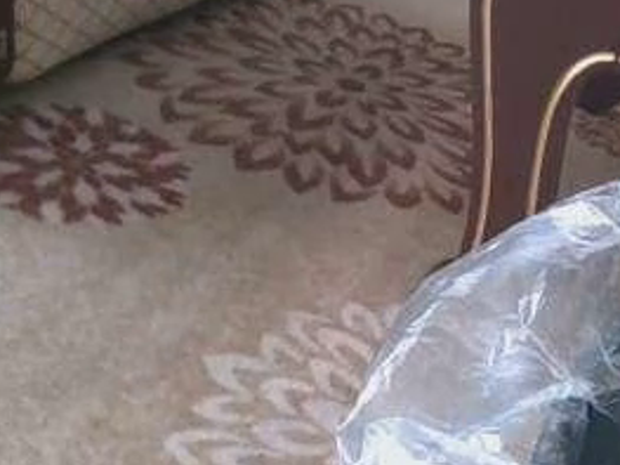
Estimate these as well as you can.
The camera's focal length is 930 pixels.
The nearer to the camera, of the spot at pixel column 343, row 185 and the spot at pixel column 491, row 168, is the spot at pixel column 491, row 168.
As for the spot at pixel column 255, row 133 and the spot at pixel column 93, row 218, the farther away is the spot at pixel column 255, row 133.
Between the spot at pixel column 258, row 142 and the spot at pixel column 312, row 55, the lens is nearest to the spot at pixel column 258, row 142.
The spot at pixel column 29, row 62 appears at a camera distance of 983 mm.
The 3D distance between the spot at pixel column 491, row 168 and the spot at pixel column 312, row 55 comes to 602 mm.
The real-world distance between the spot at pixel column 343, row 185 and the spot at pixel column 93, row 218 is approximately 281 mm.
